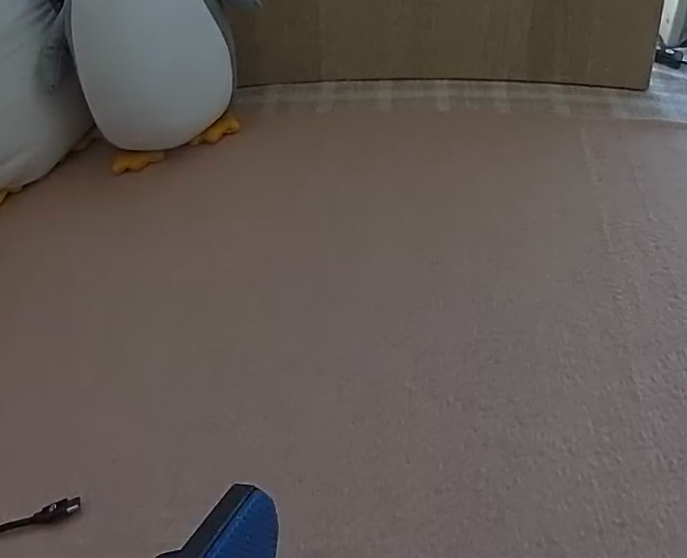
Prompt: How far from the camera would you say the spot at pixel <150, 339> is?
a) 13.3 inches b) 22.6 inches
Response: a

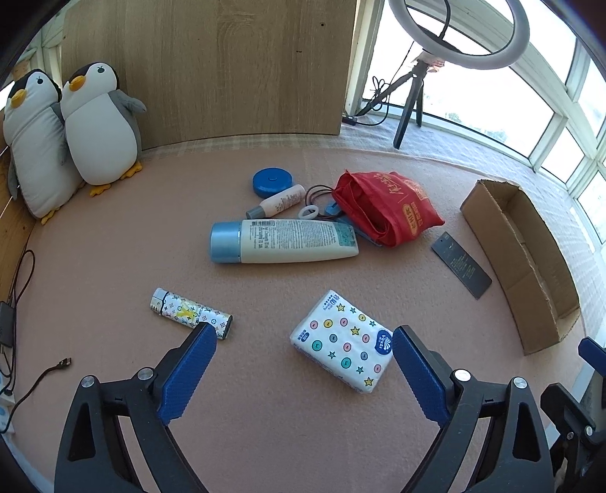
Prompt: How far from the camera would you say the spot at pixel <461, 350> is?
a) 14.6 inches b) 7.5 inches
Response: b

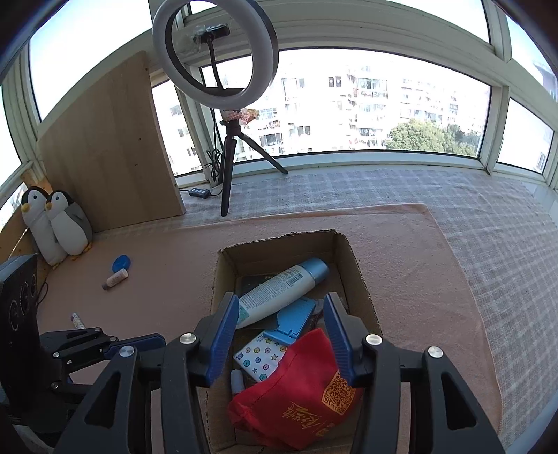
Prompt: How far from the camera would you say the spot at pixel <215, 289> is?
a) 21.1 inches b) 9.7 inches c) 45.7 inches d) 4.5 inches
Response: b

